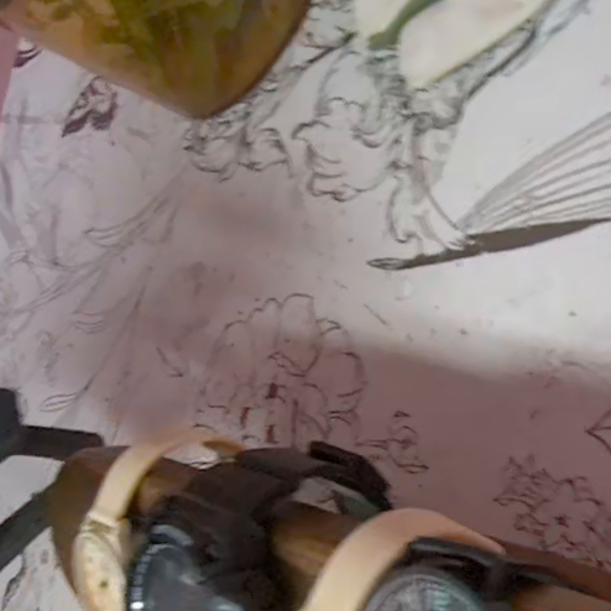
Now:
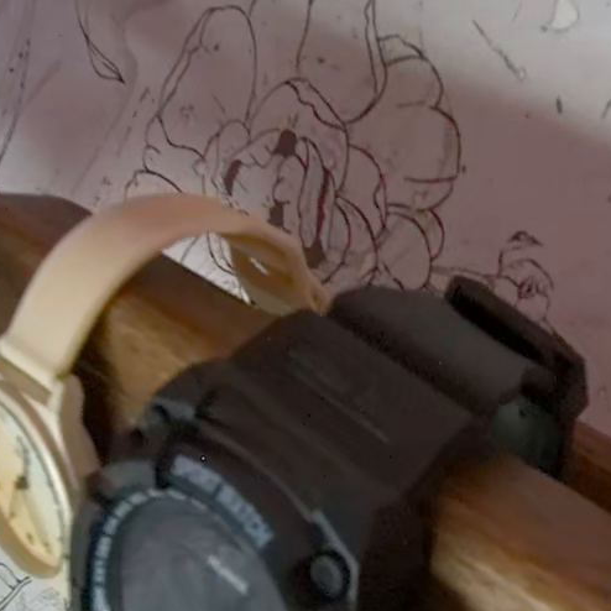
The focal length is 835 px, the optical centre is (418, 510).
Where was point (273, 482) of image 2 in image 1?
[192, 523]
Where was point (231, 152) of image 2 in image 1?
[243, 403]
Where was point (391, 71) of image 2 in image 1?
[324, 338]
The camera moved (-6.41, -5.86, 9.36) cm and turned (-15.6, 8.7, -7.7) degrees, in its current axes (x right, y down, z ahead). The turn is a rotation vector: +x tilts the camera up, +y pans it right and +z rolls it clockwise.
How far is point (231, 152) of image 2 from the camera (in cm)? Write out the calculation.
Same point in image 1: (243, 403)
Lens distortion: small, but non-square pixels can throw off triangulation
Estimated depth ≈ 22.5 cm
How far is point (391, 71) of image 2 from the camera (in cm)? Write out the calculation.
Same point in image 1: (324, 338)
Lens distortion: small, but non-square pixels can throw off triangulation
Estimated depth ≈ 19.9 cm
